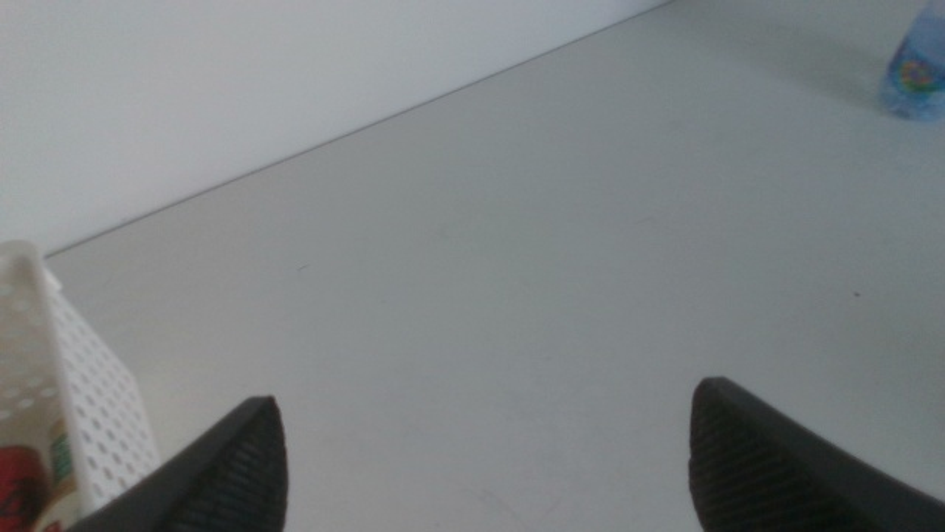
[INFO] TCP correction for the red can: 28.7cm to the left, 20.0cm down
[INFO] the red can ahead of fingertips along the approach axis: 24.8cm
